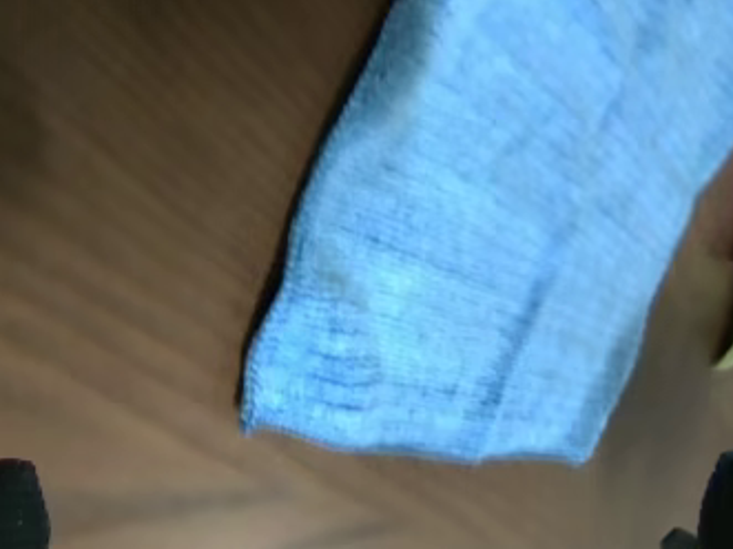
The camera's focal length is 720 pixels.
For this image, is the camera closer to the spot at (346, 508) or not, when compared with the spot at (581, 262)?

yes

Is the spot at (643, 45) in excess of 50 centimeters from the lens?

no

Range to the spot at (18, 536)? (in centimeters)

Roughly 9 centimeters from the viewpoint.

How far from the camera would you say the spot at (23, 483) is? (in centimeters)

It's about 9 centimeters away.

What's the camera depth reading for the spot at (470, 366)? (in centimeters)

29 centimeters.

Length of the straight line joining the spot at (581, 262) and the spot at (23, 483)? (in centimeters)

That's roughly 29 centimeters.

